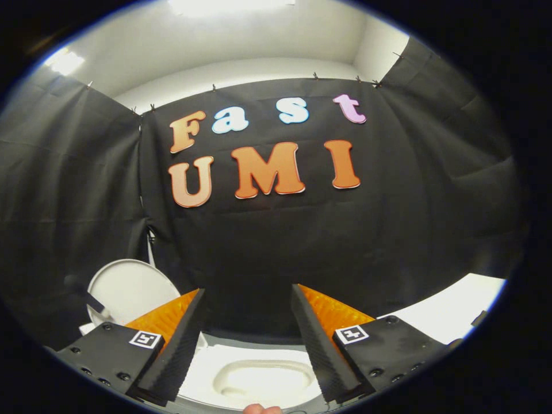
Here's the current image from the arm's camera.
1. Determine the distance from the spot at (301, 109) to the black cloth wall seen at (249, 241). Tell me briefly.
My estimate is 999 mm.
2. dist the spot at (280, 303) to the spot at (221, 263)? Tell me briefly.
Around 474 mm.
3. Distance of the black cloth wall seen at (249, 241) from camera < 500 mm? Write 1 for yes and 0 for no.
0
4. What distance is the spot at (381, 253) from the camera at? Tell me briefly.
Maybe 966 mm.
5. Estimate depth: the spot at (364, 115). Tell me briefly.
The camera is 1011 mm from the spot at (364, 115).
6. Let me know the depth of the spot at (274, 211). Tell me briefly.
The camera is 1036 mm from the spot at (274, 211).
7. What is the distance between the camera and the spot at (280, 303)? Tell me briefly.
It's about 1018 mm away.
